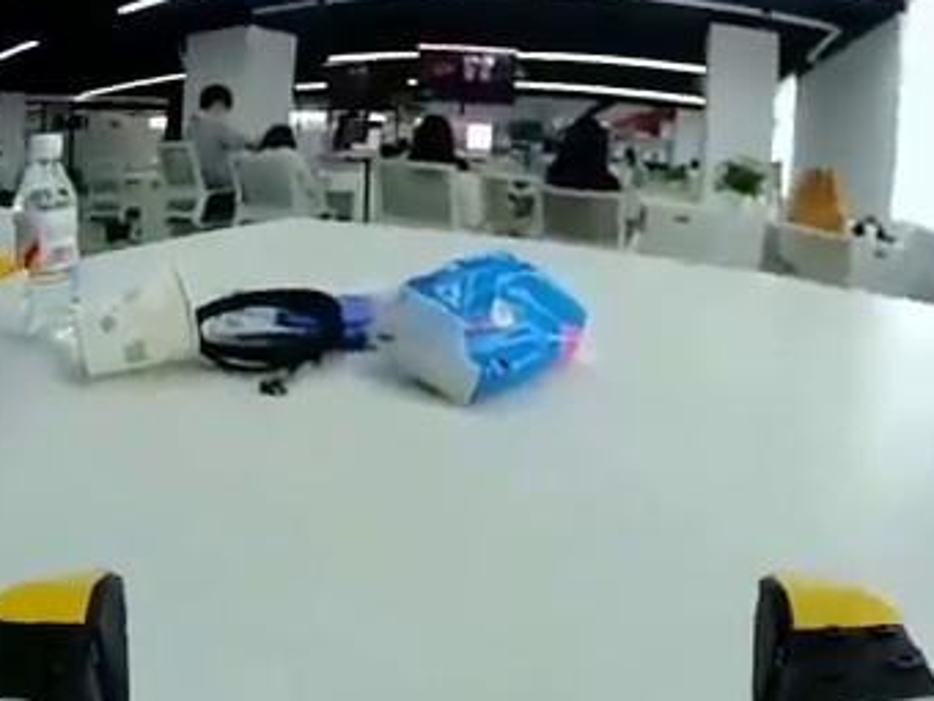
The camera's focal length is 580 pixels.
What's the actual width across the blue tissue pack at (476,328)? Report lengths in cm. 9.9 cm
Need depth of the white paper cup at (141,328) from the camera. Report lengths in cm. 36.5 cm
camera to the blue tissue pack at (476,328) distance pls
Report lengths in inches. 15.2 in
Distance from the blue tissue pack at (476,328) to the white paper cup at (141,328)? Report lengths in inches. 9.1 in
